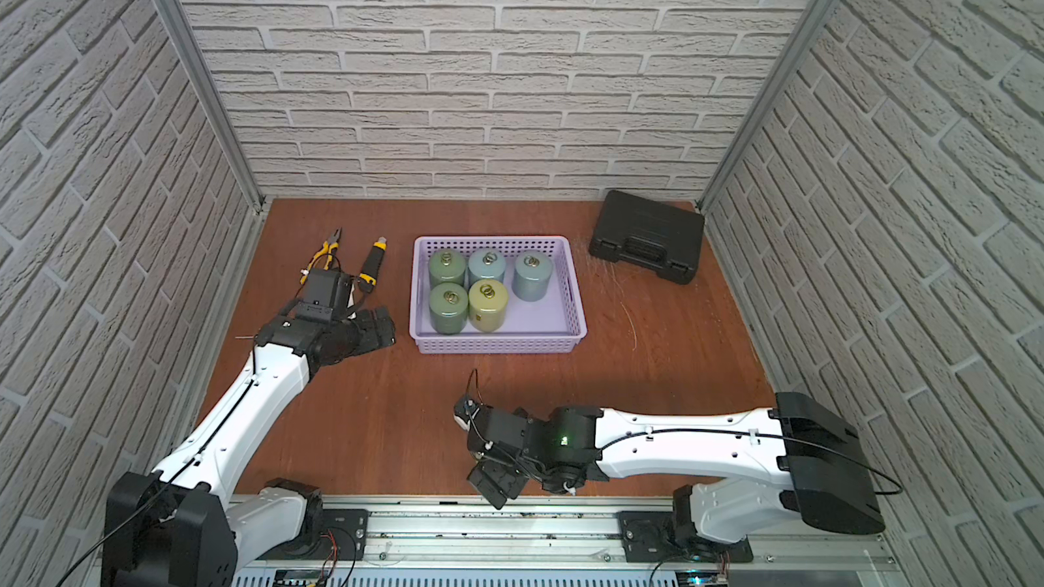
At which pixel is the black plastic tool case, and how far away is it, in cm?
(667, 238), 108.6 cm
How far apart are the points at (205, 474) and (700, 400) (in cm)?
84.1
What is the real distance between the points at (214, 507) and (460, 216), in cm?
88.8
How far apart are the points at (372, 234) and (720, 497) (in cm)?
84.3
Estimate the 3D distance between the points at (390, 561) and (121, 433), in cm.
48.9
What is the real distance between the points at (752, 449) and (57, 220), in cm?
87.5
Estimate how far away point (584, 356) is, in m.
0.959
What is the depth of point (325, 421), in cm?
87.6
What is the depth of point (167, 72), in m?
0.894
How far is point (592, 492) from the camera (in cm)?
80.3
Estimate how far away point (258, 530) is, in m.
0.539
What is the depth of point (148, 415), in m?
0.851
